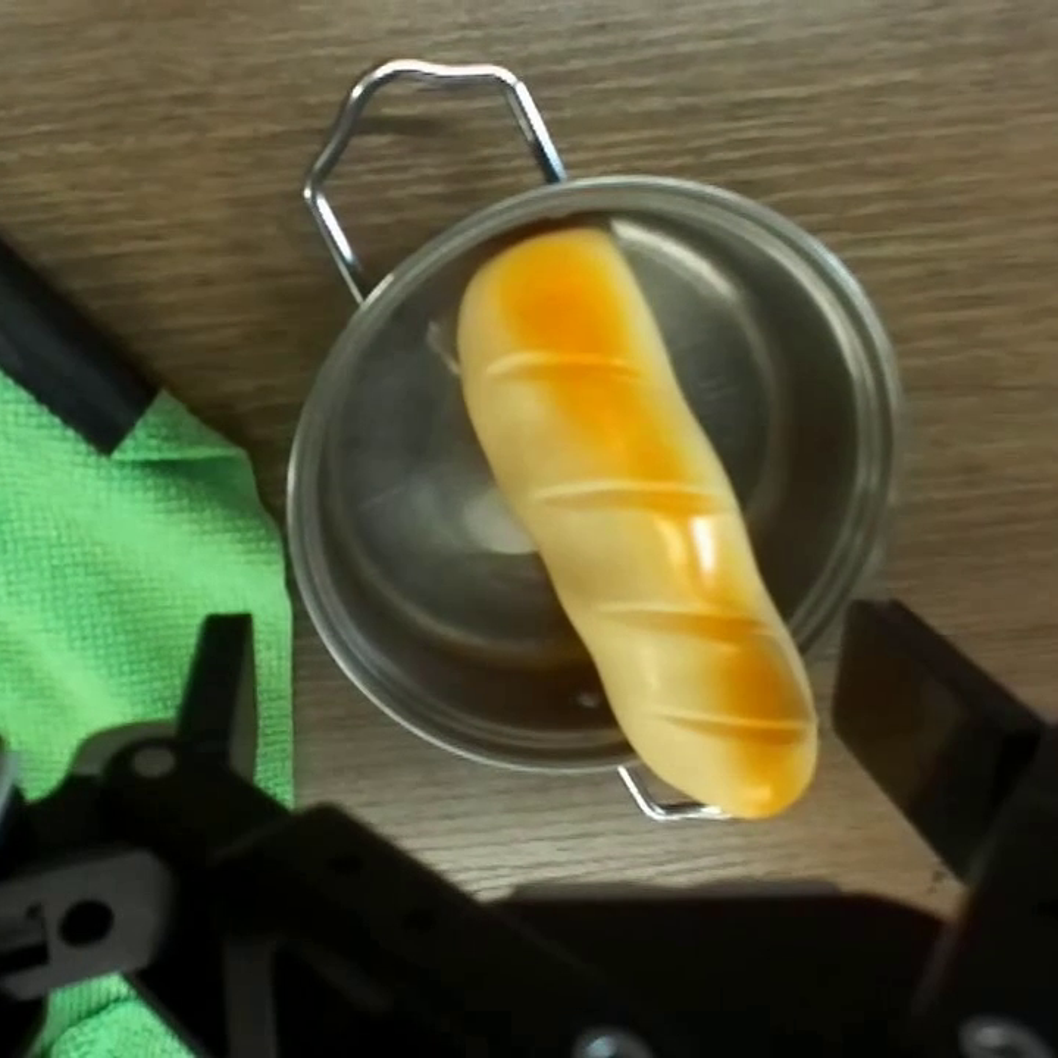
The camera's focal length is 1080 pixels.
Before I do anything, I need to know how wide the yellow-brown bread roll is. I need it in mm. Something like 31 mm.
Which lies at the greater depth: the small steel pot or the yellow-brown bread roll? The small steel pot, by depth.
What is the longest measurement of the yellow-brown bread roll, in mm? around 98 mm
